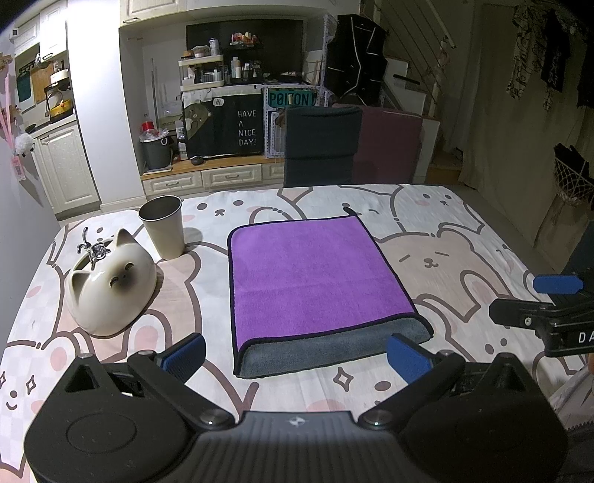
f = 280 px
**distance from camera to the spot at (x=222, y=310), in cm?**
Around 42.2 cm.

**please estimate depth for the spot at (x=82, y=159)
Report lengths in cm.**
Maybe 160.6 cm.

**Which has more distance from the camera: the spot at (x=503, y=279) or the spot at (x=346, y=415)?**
The spot at (x=503, y=279), by depth.

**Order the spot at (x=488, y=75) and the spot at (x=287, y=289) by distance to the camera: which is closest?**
The spot at (x=287, y=289) sits closer.

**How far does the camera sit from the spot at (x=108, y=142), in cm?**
The camera is 158.1 cm from the spot at (x=108, y=142).

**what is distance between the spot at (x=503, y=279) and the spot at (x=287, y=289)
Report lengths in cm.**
Somewhere around 48.3 cm.

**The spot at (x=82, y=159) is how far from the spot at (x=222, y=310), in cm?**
Just about 221.4 cm.

